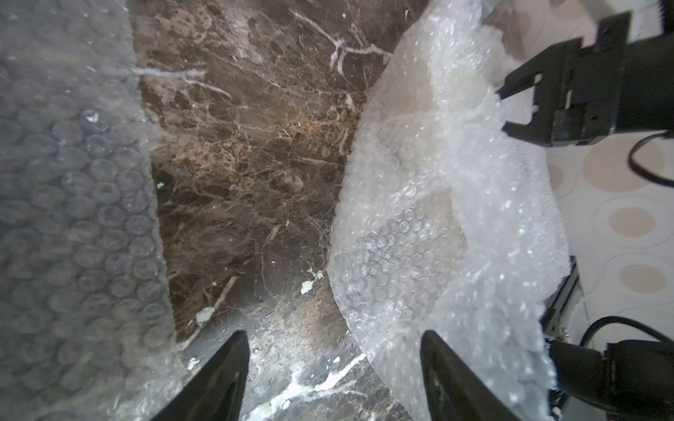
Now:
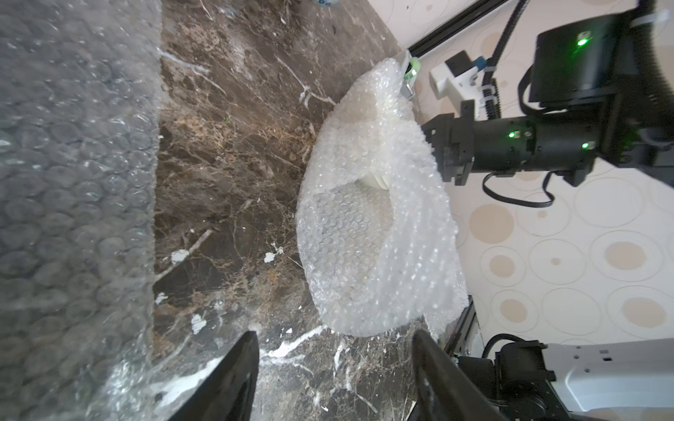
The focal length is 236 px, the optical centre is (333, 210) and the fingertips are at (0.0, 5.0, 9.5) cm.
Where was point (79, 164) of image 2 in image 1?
[75, 254]
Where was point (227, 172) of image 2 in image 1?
[245, 201]
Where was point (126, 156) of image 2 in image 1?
[123, 228]
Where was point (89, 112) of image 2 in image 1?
[70, 190]
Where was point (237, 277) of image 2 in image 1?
[272, 319]
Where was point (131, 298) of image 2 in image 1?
[160, 375]
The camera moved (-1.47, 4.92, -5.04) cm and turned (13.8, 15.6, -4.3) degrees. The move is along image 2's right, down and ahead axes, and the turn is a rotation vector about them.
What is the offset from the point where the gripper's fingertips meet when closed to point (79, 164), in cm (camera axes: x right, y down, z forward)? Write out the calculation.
Same point in image 1: (75, 254)
Lens distortion: small
Without the rotation = (75, 254) rotated by (-13.8, -15.6, 4.3) degrees = (-184, 323)
Parallax in x = -184 − 79 = -263 px
Pixels from centre = -184 − 333 = -517 px
Depth = (focal length × move right − pixels from centre × move ahead) ÷ parallax = (236 × (-1.47) − (-517) × (-5.04)) ÷ (-263) = (-346.92 − 2605.68) ÷ (-263) = -2952.6 ÷ (-263) = 11.2 cm
Right of the camera = (x − centre x) × depth ÷ focal length = (79 − 333) × 11.2 ÷ 236 = -12.1 cm
Down from the camera = (y − centre y) × depth ÷ focal length = (164 − 210) × 11.2 ÷ 236 = -2.2 cm
Offset = (right, down, depth) − fingertips = (-12.1, -2.2, 11.2) − (0.0, 5.0, 9.5) = (-12.1, -7.2, 1.7) cm
Would the fingertips close on that exact spot? no
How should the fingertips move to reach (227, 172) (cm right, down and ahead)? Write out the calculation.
Same point in image 1: (245, 201)
Lens distortion: small
Without the rotation = (245, 201) rotated by (-13.8, -15.6, 4.3) degrees = (157, 251)
Parallax in y = 251 − 172 = 79 px
Pixels from centre = 251 − 210 = 41 px
Depth = (focal length × move down − pixels from centre × move ahead) ÷ parallax = (236 × 4.92 − 41 × (-5.04)) ÷ 79 = (1161.12 − (-206.64)) ÷ 79 = 1367.76 ÷ 79 = 17.3 cm
Right of the camera ≈ -7.8 cm
Down from the camera ≈ -2.6 cm
Offset = (right, down, depth) − fingertips = (-7.8, -2.6, 17.3) − (0.0, 5.0, 9.5) = (-7.8, -7.6, 7.8) cm
Would the fingertips close on that exact spot? no
